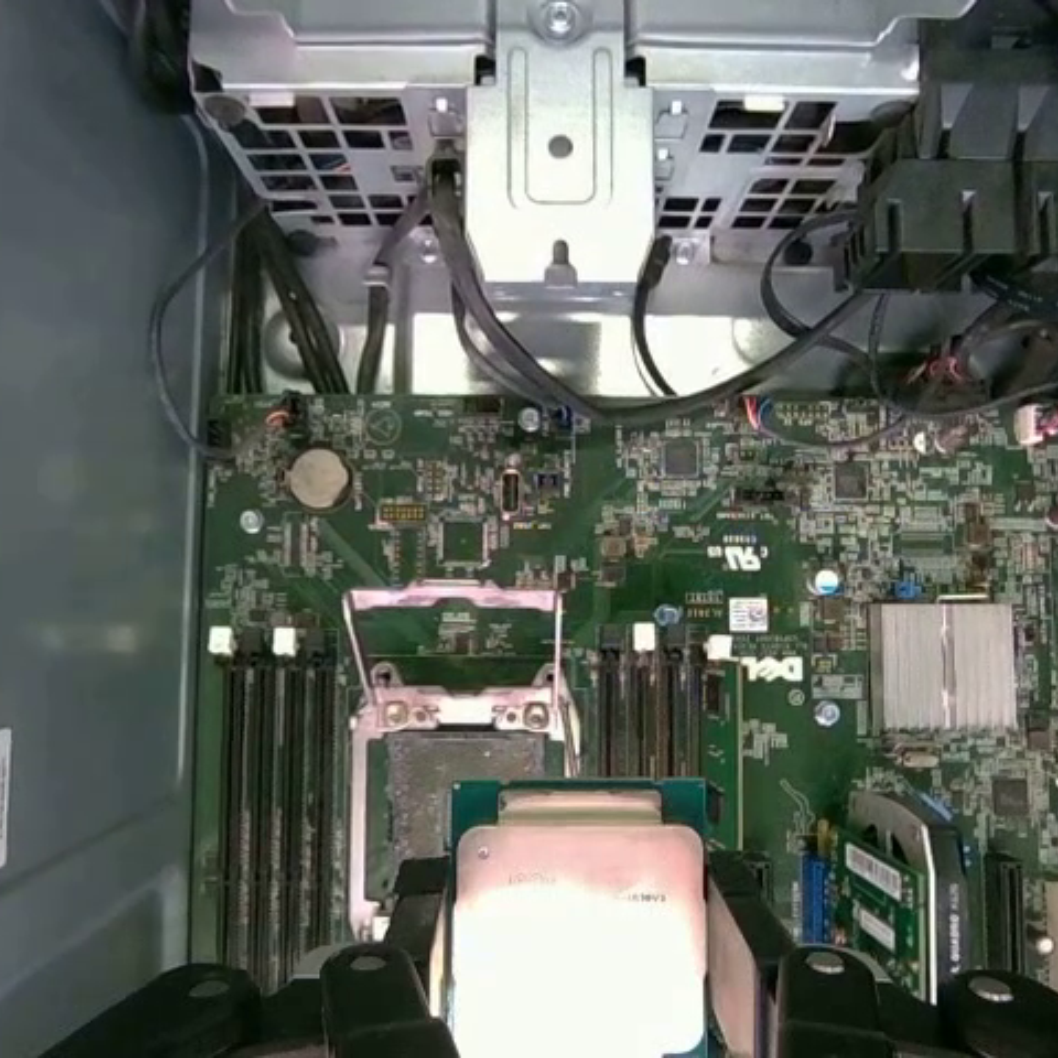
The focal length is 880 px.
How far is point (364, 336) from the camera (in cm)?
32.0
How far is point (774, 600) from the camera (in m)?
0.295
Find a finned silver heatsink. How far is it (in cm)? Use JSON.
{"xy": [944, 668], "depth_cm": 28.3}
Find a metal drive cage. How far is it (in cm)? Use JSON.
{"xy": [552, 133], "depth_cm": 22.4}
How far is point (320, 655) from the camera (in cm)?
28.8
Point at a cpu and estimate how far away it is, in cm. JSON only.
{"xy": [565, 918], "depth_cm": 14.0}
